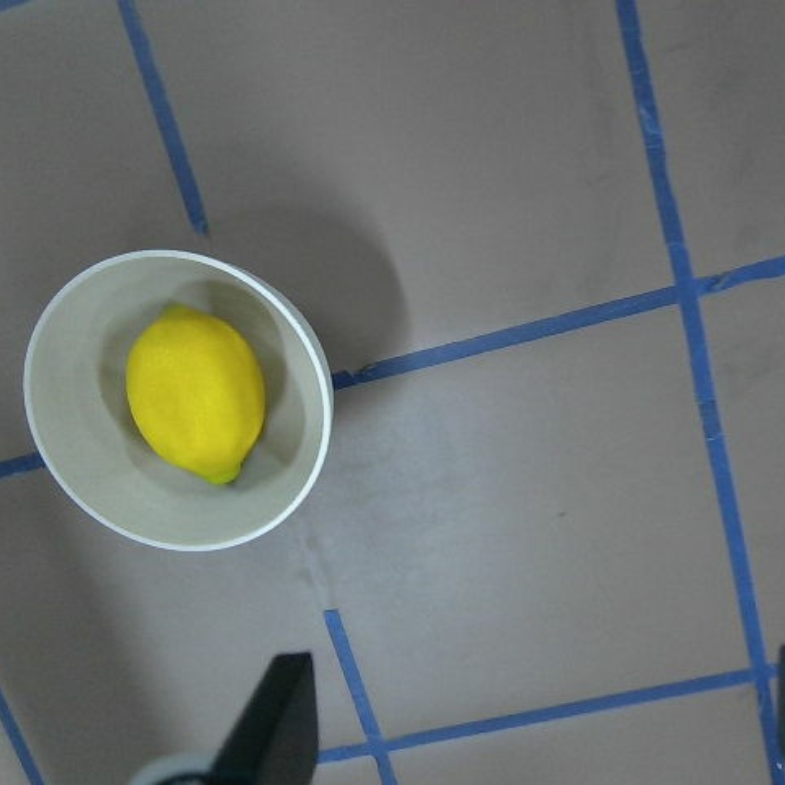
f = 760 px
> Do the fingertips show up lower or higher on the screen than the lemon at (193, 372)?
lower
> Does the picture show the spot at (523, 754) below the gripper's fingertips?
yes
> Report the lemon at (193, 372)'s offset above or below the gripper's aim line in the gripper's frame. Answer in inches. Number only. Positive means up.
1.7
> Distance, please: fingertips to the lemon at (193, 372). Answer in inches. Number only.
10.7
